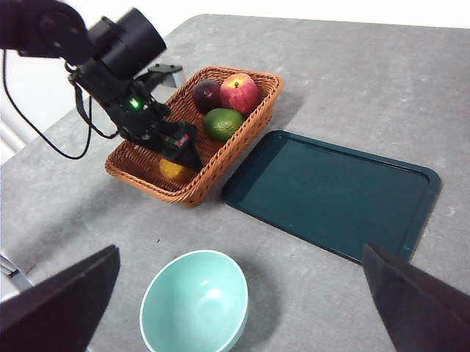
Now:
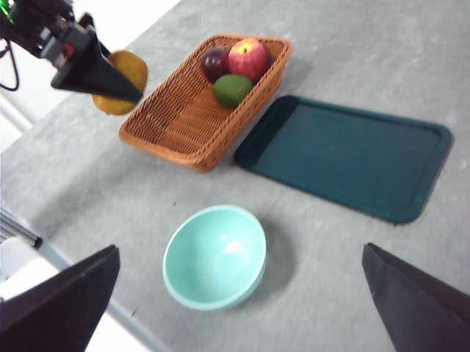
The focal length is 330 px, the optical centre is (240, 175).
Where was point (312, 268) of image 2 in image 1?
[296, 319]
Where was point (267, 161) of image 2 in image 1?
[255, 199]
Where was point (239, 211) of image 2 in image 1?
[221, 256]
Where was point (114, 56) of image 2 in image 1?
moved
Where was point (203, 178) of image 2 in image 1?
[189, 214]
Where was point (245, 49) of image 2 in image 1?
[237, 83]
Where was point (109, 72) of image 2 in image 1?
moved
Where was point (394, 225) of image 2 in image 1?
hidden
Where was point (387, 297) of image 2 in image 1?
on the gripper
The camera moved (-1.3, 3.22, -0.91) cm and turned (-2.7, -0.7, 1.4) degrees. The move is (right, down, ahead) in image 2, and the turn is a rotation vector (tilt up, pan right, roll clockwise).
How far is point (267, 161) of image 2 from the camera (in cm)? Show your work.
Match in image 1: (255, 199)
Lens distortion: small
Without the rotation = (255, 199) rotated by (2.7, 0.7, -1.4) degrees = (259, 183)
Shift in y = 183 - 161 = 22 px
Pixels from centre = 183 - 175 = 8 px
Depth = (focal length * move down - pixels from centre * move ahead) / shift = (330 * 3.22 - 8 * (-0.91)) / 22 = (1062.6 - (-7.28)) / 22 = 1069.88 / 22 = 48.6 cm
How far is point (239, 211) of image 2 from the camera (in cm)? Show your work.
Match in image 1: (221, 256)
Lens distortion: small
Without the rotation = (221, 256) rotated by (2.7, 0.7, -1.4) degrees = (227, 240)
Shift in y = 240 - 211 = 29 px
Pixels from centre = 240 - 175 = 65 px
Depth = (focal length * move down - pixels from centre * move ahead) / shift = (330 * 3.22 - 65 * (-0.91)) / 29 = (1062.6 - (-59.15)) / 29 = 1121.75 / 29 = 38.7 cm
